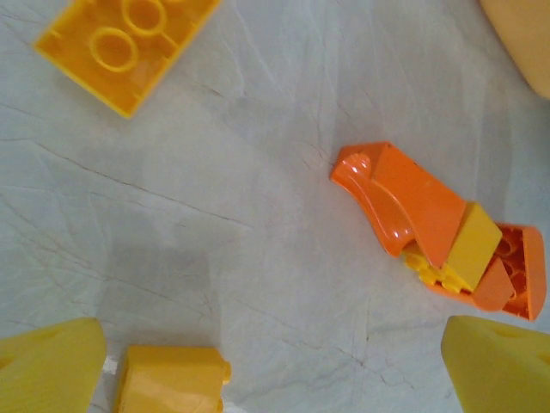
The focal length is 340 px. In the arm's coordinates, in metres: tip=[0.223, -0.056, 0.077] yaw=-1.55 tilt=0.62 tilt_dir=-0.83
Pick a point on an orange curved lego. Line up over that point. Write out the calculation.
Orange curved lego: at (407, 206)
Going straight down, the gripper lands at: (205, 281)
Error right in the picture ≈ 0.086 m
Error up in the picture ≈ 0.031 m
Picture right, in the arm's axes = (cos(yaw), sin(yaw)) = (cos(-1.55), sin(-1.55)) = (0.021, -1.000)
Picture up, in the arm's axes = (-sin(yaw), cos(yaw)) = (1.000, 0.021)
Move = error right × picture right + error up × picture up = 0.086 × (0.021, -1.000) + 0.031 × (1.000, 0.021) = (0.033, -0.085) m
Target = tip + move = (0.223, -0.056) + (0.033, -0.085) = (0.256, -0.141) m
Distance to move = √(0.033² + (-0.085)²) = 0.091 m
Already lined up (within 0.02 m)? 0.091 ≥ 0.02, so no
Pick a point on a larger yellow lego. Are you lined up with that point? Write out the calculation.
Larger yellow lego: at (478, 237)
Going straight down, the gripper lands at: (205, 281)
Error right in the picture ≈ 0.138 m
Error up in the picture ≈ 0.013 m
Picture right, in the arm's axes = (cos(yaw), sin(yaw)) = (cos(-1.55), sin(-1.55)) = (0.021, -1.000)
Picture up, in the arm's axes = (-sin(yaw), cos(yaw)) = (1.000, 0.021)
Move = error right × picture right + error up × picture up = 0.138 × (0.021, -1.000) + 0.013 × (1.000, 0.021) = (0.016, -0.138) m
Target = tip + move = (0.223, -0.056) + (0.016, -0.138) = (0.239, -0.194) m
Distance to move = √(0.016² + (-0.138)²) = 0.139 m
Lined up (within 0.02 m)? 0.139 ≥ 0.02, so no
